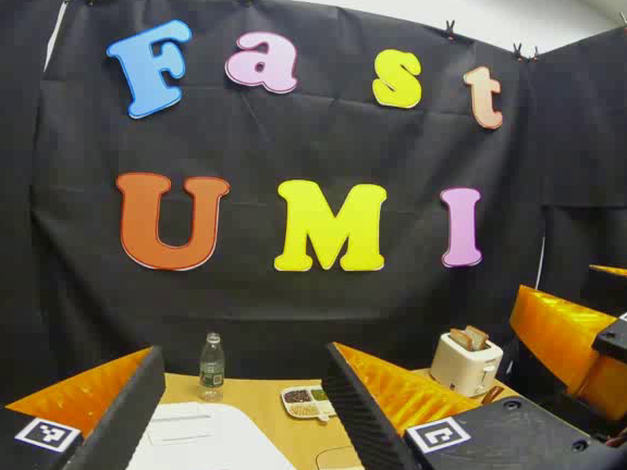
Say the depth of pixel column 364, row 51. 0.946 m
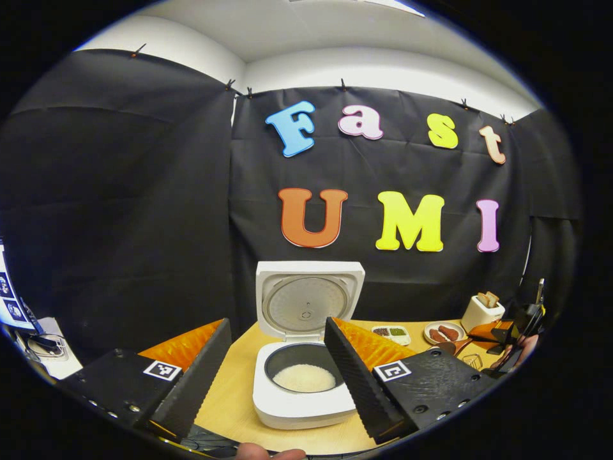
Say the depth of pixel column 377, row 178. 0.836 m
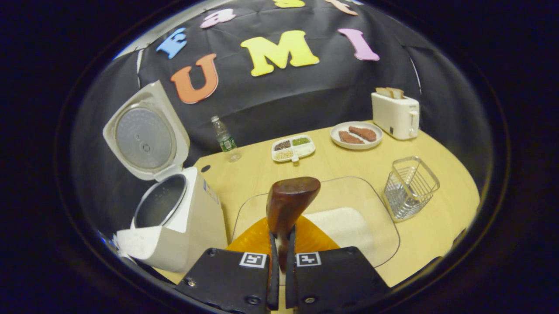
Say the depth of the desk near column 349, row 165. 0.367 m
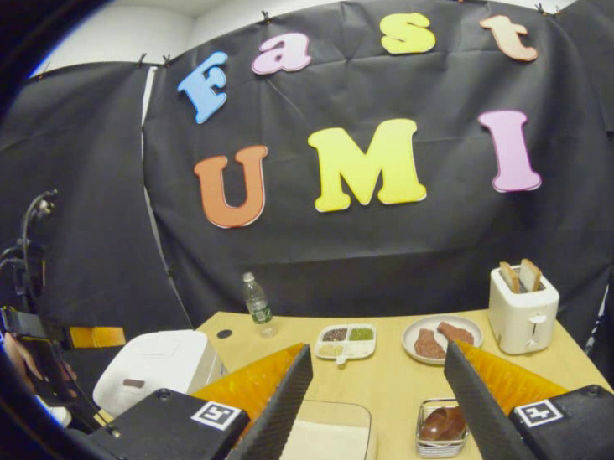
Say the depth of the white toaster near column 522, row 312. 0.371 m
